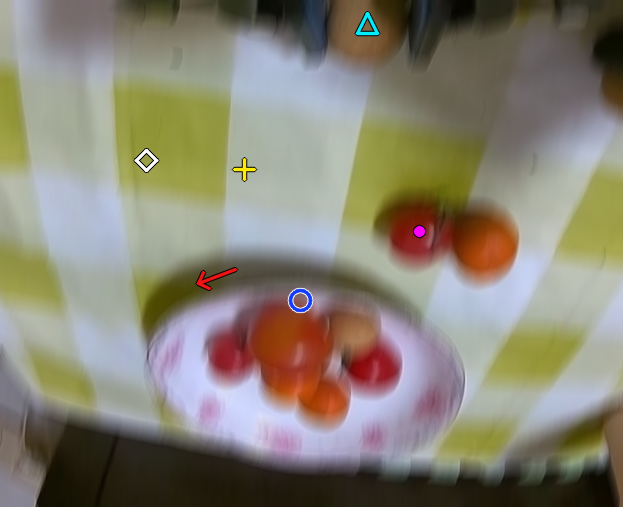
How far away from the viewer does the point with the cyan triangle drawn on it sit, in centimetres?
11.7 cm
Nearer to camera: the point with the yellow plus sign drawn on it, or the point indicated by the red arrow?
the point with the yellow plus sign drawn on it
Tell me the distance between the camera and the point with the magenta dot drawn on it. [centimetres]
20.2 cm
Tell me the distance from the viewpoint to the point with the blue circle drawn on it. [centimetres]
24.2 cm
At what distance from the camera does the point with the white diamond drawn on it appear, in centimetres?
21.4 cm
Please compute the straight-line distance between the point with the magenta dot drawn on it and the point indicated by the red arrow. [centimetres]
12.6 cm
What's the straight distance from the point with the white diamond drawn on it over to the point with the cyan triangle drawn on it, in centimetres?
13.5 cm
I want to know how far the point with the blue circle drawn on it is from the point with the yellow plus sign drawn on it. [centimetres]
7.2 cm
